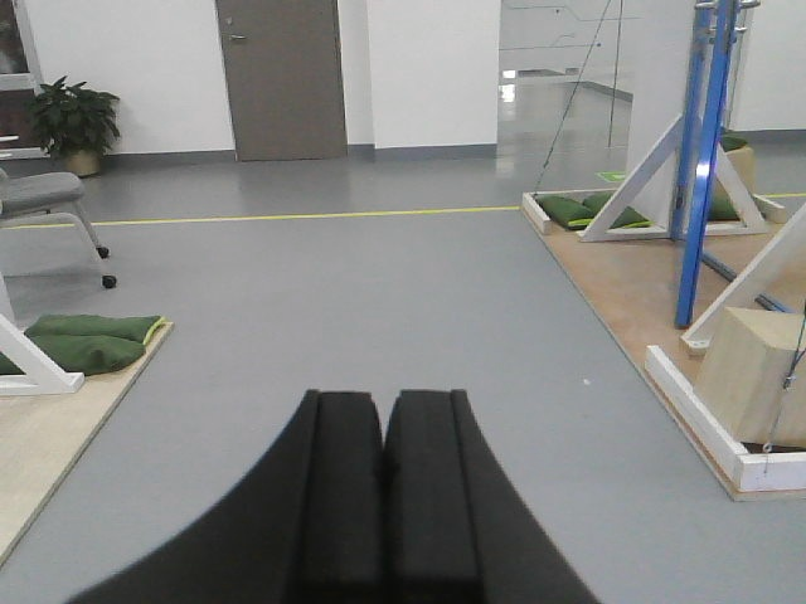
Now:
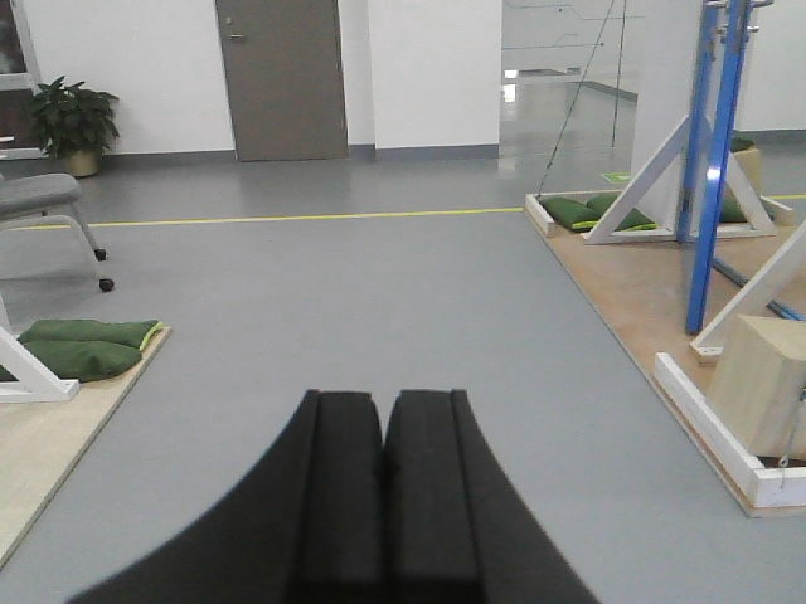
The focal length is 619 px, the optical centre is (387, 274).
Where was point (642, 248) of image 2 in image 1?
[636, 245]
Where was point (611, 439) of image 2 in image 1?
[602, 429]
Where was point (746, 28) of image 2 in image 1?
[733, 29]
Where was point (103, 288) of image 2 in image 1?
[106, 285]
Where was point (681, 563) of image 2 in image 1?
[668, 544]
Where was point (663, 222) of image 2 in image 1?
[656, 219]
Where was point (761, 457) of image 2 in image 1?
[746, 443]
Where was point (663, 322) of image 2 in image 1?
[655, 317]
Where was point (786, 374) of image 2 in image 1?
[769, 363]
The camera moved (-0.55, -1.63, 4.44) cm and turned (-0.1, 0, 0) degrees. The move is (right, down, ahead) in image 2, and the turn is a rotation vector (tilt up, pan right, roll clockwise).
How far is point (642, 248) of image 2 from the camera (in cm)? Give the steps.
Same point in image 1: (636, 245)
Lens distortion: small
Corrected for the turn = (636, 245) rotated by (0.1, 0, 0) degrees = (636, 244)
Disparity in x = 636 - 642 = -6 px, too small to triangulate
Depth: about 275.9 cm
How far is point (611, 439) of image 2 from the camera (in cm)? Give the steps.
Same point in image 1: (602, 429)
Lens distortion: small
Corrected for the turn = (602, 429) rotated by (0.1, 0, 0) degrees = (602, 428)
Disparity in y = 428 - 439 = -11 px
Pixels from centre = 428 - 274 = 154 px
Depth = (focal length * move down - pixels from centre * move ahead) / disparity = (619 * (-1.63) - 154 * 4.44) / (-11) = (-1008.97 - 683.76) / (-11) = -1692.73 / (-11) = 153.9 cm
